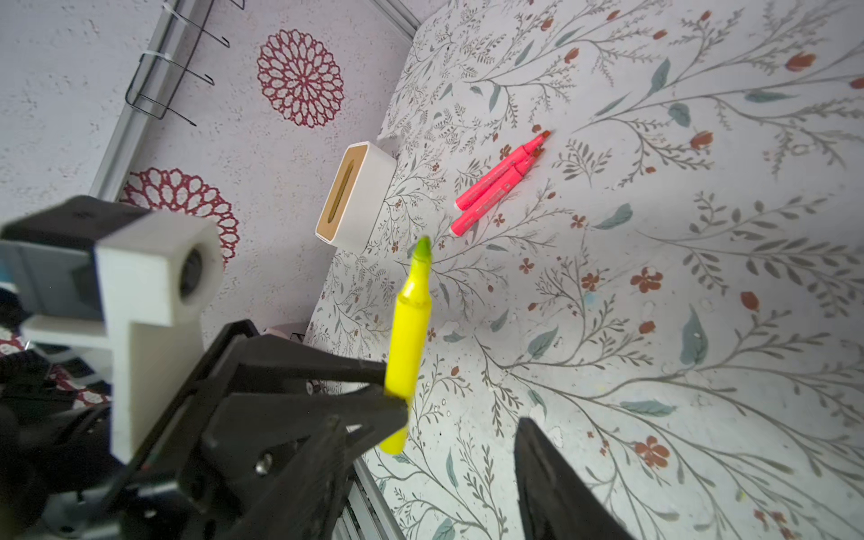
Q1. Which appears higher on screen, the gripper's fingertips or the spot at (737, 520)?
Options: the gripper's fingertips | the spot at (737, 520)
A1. the gripper's fingertips

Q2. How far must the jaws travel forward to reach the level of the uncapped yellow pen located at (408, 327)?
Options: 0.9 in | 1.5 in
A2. 1.5 in

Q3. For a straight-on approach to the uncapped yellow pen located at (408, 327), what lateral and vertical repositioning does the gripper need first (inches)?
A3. Left: 0.3 in and up: 0.4 in.

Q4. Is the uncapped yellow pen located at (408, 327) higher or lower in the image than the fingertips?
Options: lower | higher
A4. higher

